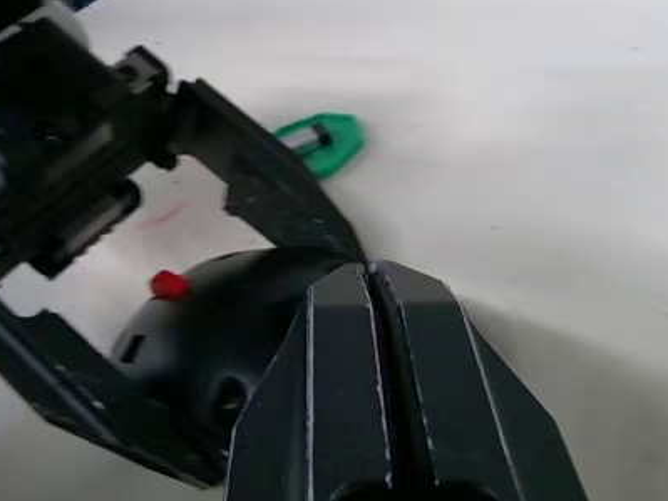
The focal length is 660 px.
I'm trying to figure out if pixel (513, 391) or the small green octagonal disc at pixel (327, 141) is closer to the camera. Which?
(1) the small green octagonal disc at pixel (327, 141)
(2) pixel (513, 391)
(2)
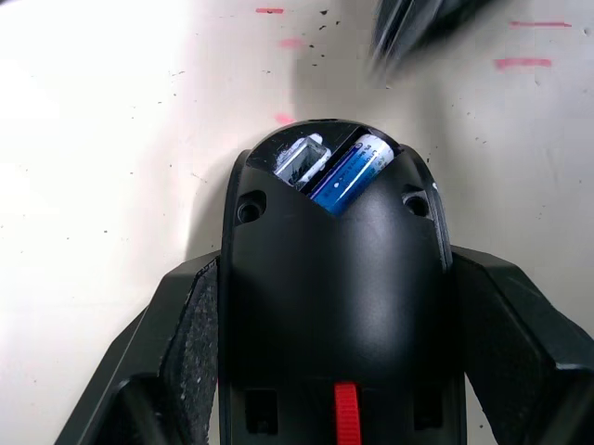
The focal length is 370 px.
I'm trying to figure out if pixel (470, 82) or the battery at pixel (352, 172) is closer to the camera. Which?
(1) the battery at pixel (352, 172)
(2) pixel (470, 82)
(1)
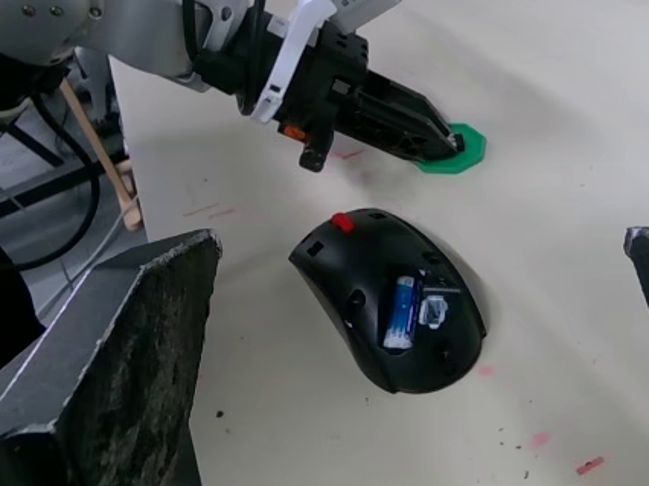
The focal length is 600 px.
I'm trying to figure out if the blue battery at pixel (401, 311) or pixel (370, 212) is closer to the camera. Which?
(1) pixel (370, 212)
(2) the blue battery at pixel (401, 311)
(2)
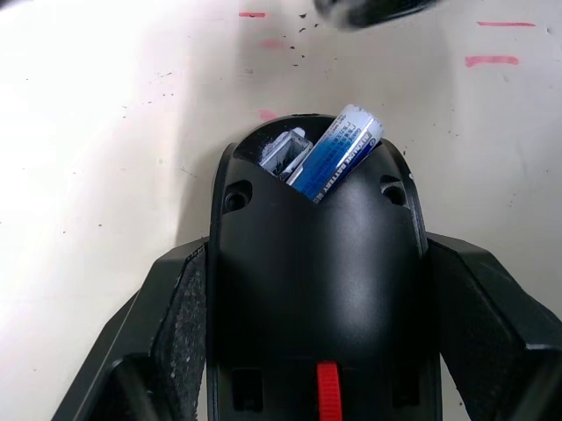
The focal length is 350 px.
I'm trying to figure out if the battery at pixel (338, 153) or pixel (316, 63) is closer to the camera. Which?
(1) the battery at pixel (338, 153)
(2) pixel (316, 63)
(1)
